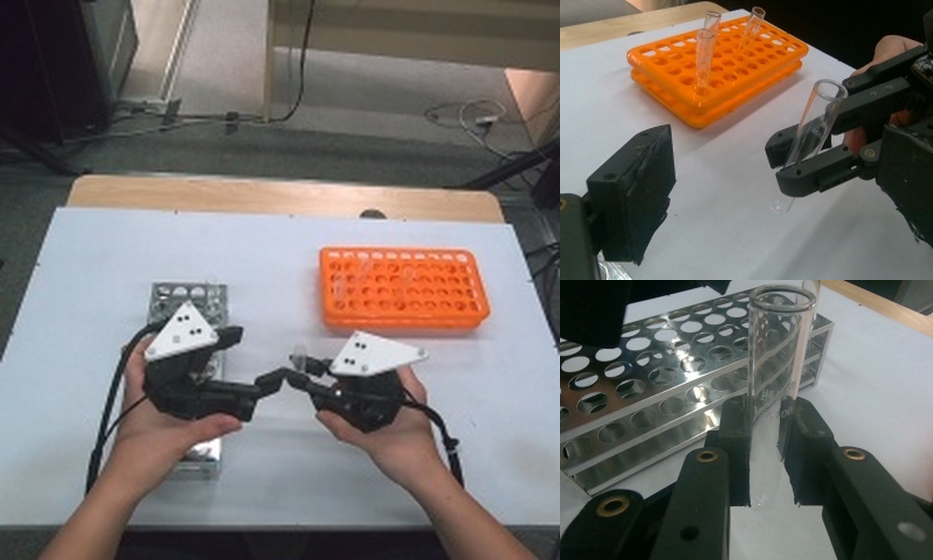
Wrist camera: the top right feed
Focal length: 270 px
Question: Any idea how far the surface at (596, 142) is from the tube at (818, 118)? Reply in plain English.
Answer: Taking depth into account, the surface at (596, 142) and the tube at (818, 118) are 233 millimetres apart.

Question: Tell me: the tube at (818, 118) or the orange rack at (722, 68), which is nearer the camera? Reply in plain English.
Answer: Between the tube at (818, 118) and the orange rack at (722, 68), the one more in the foreground is the tube.

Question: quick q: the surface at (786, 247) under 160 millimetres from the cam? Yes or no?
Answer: no

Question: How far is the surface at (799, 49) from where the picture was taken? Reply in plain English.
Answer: The surface at (799, 49) has a depth from the camera of 407 millimetres.

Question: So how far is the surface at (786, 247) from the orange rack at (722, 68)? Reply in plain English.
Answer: The actual distance between the surface at (786, 247) and the orange rack at (722, 68) is close to 210 millimetres.

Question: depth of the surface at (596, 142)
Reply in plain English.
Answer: The distance between the lens and the surface at (596, 142) is 272 millimetres.

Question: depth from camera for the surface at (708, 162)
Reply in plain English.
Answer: The distance between the camera and the surface at (708, 162) comes out to 283 millimetres.

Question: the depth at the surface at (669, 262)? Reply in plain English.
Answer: Measured from the camera, the surface at (669, 262) is 208 millimetres away.

